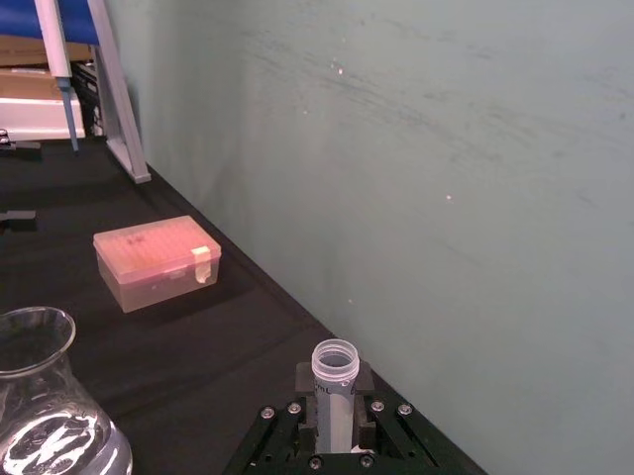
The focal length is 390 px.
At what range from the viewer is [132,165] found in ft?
2.089

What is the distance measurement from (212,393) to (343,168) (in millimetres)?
590

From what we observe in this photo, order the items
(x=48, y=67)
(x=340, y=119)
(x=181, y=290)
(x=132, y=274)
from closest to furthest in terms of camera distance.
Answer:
(x=132, y=274), (x=181, y=290), (x=340, y=119), (x=48, y=67)

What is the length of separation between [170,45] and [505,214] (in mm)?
1130

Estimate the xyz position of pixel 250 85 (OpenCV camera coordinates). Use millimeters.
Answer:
(-168, -392, 995)

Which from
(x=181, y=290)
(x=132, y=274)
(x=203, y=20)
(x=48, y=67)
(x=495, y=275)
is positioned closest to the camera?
(x=132, y=274)

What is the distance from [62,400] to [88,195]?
0.450 metres

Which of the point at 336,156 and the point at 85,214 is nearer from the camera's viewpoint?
the point at 85,214

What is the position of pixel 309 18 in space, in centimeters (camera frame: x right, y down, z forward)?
(-1.3, -45.9, 80.6)

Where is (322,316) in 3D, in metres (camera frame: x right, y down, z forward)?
(0.018, 0.207, 1.039)

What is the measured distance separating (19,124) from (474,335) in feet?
5.411

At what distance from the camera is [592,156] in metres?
0.520

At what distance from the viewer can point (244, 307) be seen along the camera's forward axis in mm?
461

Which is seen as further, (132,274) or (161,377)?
(132,274)

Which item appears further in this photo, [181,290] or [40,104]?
[40,104]

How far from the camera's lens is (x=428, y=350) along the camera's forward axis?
0.813 m

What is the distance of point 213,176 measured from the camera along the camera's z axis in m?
1.253

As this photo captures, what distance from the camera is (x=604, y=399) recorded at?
58.9 cm

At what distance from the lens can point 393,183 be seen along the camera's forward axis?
0.765 metres

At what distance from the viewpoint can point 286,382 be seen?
387mm

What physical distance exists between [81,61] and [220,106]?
2.588 ft

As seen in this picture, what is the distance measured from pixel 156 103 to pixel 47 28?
966 millimetres

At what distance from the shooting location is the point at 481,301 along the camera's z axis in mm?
694
